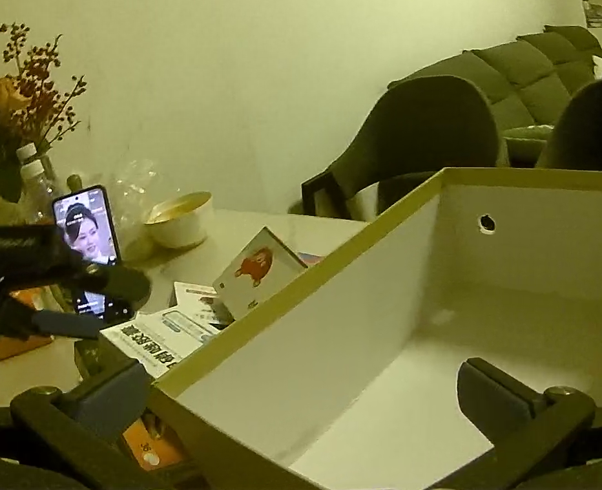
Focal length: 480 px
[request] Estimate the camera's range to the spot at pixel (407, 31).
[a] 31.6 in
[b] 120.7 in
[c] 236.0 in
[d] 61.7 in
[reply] d
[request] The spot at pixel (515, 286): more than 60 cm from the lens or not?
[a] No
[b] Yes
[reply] a
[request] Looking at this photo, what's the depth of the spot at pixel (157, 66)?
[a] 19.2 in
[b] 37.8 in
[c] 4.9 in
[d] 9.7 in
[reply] b
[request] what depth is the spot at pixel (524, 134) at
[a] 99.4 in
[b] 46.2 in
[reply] b
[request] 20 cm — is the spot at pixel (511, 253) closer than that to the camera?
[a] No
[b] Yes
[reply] a
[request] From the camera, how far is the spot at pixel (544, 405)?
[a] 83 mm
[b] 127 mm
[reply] a
